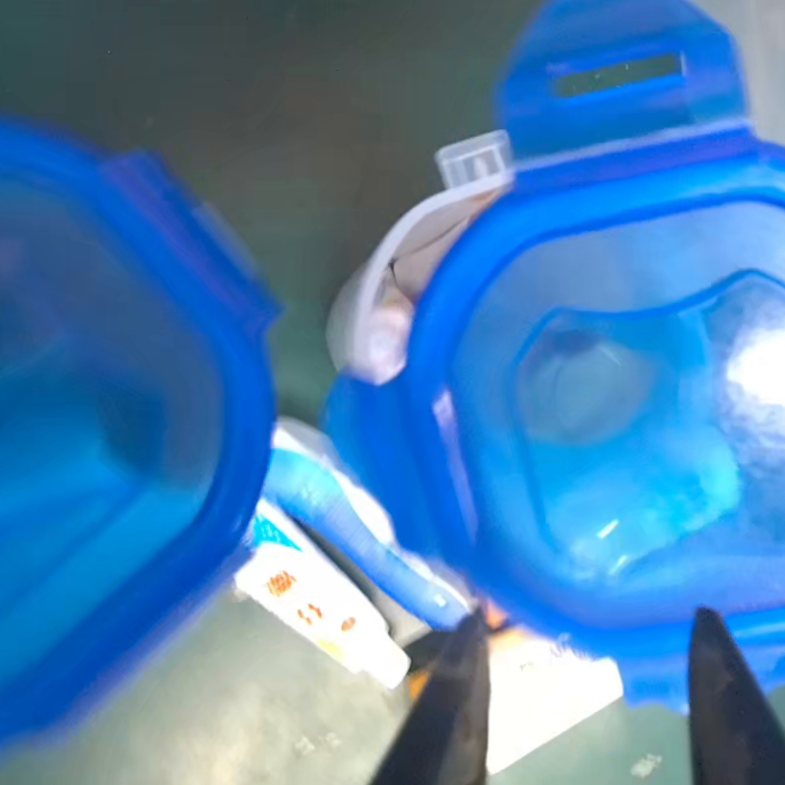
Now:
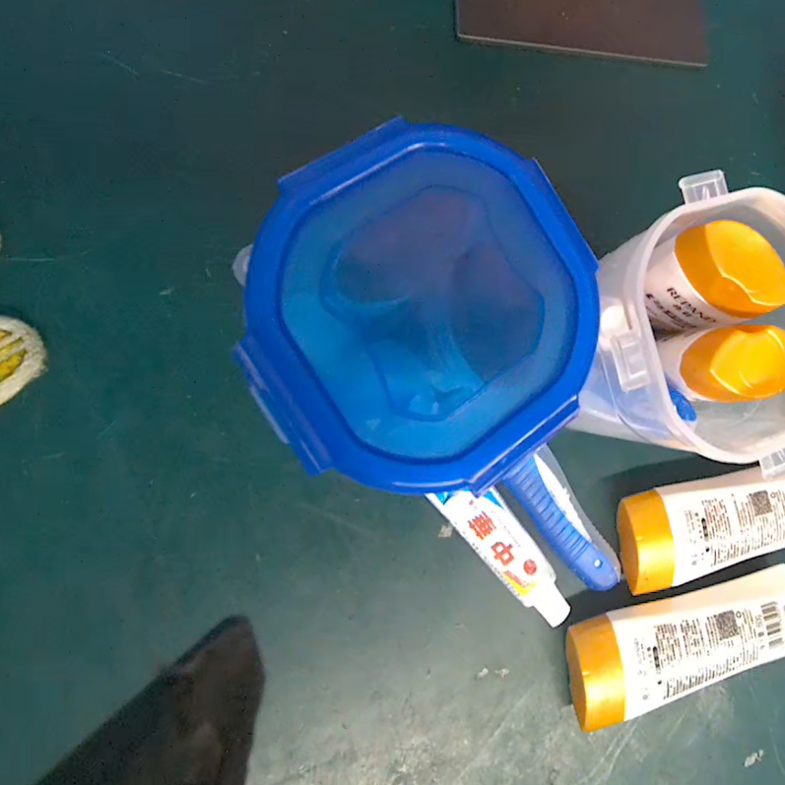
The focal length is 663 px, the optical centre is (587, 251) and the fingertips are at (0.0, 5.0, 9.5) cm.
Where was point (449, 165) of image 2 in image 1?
out of view
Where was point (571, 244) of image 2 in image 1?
[221, 292]
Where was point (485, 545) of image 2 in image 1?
[286, 606]
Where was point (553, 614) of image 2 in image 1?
[387, 672]
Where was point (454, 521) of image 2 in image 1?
[245, 585]
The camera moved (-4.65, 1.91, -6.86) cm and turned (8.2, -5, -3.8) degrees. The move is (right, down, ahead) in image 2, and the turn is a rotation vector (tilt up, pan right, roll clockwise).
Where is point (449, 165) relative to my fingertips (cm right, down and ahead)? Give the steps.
In image 1: out of view, so can't triangulate
Estimated depth ≈ 17.3 cm
Right of the camera = (x - centre x) · depth / focal length = (449 - 587) · 17.3 / 663 = -3.6 cm
Down from the camera = (y - centre y) · depth / focal length = (165 - 251) · 17.3 / 663 = -2.2 cm
Offset = (right, down, depth) - fingertips = (-3.6, -2.2, 17.3) - (0.0, 5.0, 9.5) = (-3.6, -7.2, 7.8) cm
Between the fingers? no
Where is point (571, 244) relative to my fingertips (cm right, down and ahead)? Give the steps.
In image 1: (221, 292)
Lens distortion: small
With the camera's turn undone = (221, 292) rotated by (-8.2, 5, 3.8) degrees = (283, 363)
Disparity in x = 283 - 571 = -288 px
Pixels from centre = 283 - 587 = -304 px
Depth = (focal length · move right - pixels from centre · move ahead) / disparity = (663 · (-4.65) - (-304) · (-6.86)) / (-288) = (-3082.95 - 2085.44) / (-288) = -5168.39 / (-288) = 17.9 cm
Right of the camera = (x - centre x) · depth / focal length = (571 - 587) · 17.9 / 663 = -0.4 cm
Down from the camera = (y - centre y) · depth / focal length = (244 - 251) · 17.9 / 663 = -0.2 cm
Offset = (right, down, depth) - fingertips = (-0.4, -0.2, 17.9) - (0.0, 5.0, 9.5) = (-0.4, -5.2, 8.4) cm
Between the fingers? no
